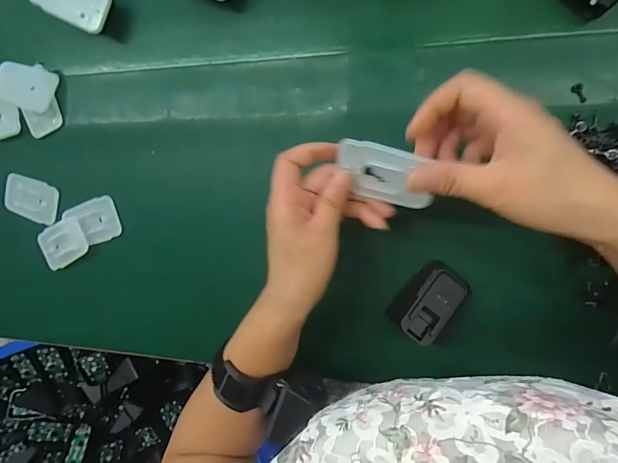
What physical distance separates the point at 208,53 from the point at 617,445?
15.50 inches

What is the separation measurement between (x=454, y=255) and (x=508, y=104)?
143 millimetres

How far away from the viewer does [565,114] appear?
27.4 cm

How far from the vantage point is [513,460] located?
0.182 metres

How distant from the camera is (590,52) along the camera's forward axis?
0.269 metres

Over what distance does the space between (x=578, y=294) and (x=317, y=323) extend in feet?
0.715

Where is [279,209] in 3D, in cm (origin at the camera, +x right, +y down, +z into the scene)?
(-2.1, -1.6, 25.3)

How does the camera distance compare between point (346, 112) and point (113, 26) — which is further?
point (113, 26)

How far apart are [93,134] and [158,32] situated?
0.121 meters

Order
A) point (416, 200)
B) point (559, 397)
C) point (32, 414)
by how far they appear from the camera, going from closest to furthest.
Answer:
point (559, 397)
point (416, 200)
point (32, 414)

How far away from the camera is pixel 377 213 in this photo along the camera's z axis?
27.3 centimetres

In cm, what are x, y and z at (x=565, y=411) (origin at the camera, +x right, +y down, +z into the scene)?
(12.8, 9.0, 18.1)

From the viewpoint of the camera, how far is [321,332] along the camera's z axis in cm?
33.7

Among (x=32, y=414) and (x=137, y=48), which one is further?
(x=32, y=414)

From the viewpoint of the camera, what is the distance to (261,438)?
0.298 meters

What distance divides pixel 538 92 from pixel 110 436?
702mm

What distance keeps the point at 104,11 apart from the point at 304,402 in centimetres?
37.9

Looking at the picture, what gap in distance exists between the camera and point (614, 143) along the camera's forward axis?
0.875ft

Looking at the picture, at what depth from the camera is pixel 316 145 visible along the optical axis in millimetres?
264

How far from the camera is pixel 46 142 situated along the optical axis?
37.1 centimetres

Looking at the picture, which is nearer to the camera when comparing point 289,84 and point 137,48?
point 289,84

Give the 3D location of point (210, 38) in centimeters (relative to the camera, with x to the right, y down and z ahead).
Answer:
(-9.3, -18.4, 34.2)

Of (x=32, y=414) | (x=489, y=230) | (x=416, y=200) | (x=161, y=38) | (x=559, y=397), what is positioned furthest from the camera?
(x=32, y=414)
